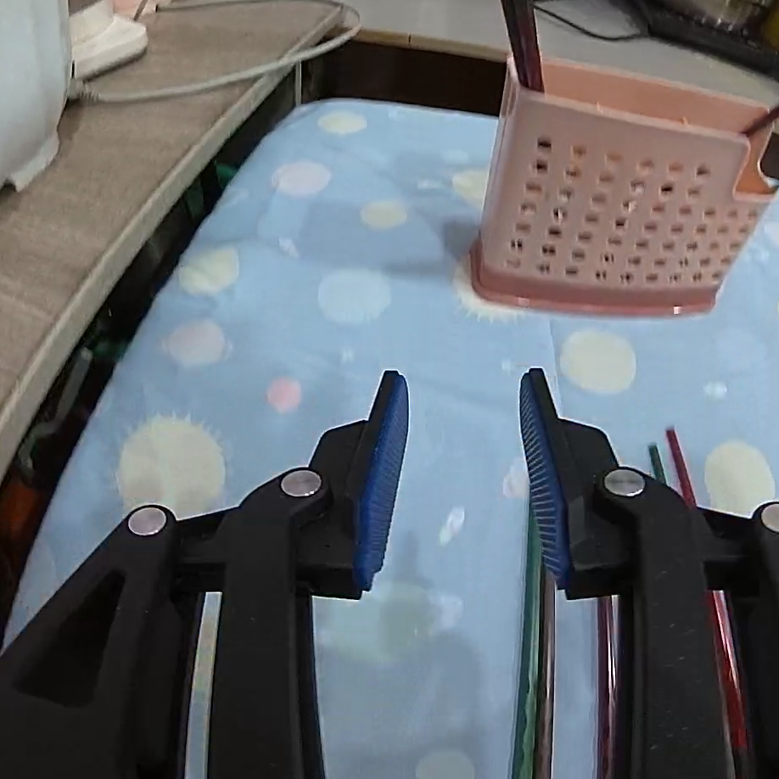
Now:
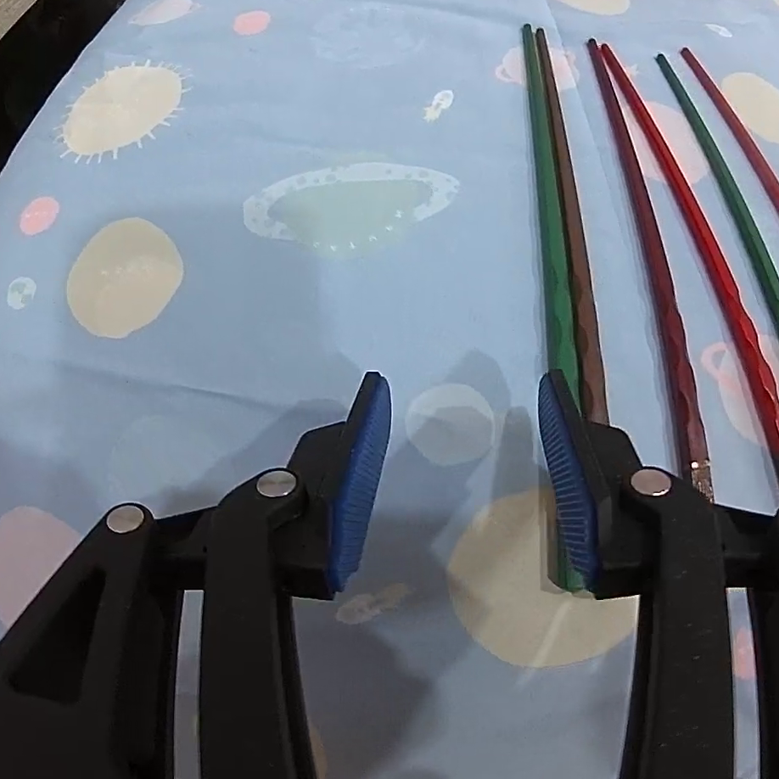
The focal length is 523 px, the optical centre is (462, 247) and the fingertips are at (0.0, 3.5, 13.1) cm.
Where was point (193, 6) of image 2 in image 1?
[226, 348]
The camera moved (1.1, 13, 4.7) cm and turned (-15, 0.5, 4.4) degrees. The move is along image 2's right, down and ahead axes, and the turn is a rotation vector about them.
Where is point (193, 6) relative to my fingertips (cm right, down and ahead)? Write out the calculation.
In image 1: (226, 348)
Lens distortion: too large to triangulate
Estimated depth: about 24.3 cm
Right of the camera: about -15.1 cm
Down from the camera: about -13.5 cm
From the fingertips = (right, down, depth) - fingertips = (-15.1, -13.5, 24.3) - (0.0, 3.5, 13.1) = (-15.1, -17.0, 11.2) cm
Between the fingers? no
